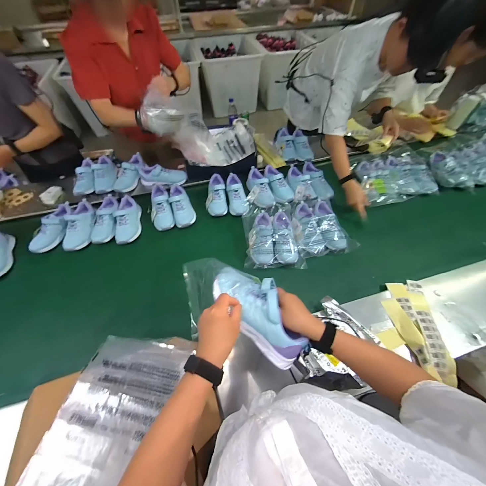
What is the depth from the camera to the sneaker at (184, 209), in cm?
97.6
